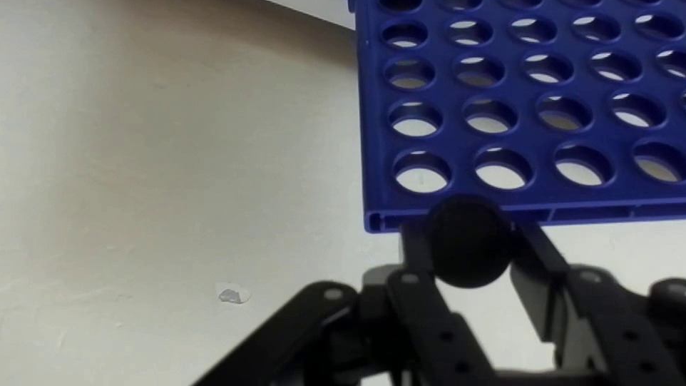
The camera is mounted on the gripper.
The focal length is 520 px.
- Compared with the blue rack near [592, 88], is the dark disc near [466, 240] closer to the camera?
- Yes.
